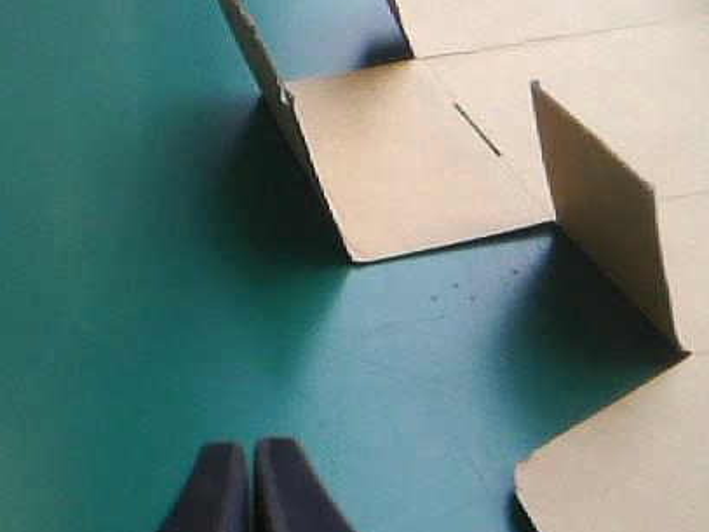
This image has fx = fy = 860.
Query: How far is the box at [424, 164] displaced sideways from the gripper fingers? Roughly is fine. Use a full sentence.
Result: In the left-right direction, the box at [424, 164] is displaced from the claw by 10 cm to the right.
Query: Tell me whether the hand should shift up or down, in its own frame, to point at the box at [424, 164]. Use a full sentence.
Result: To aim directly at the box at [424, 164], the end effector must shift, in its own frame, down.
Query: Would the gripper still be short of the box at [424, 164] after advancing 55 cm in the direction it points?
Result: no
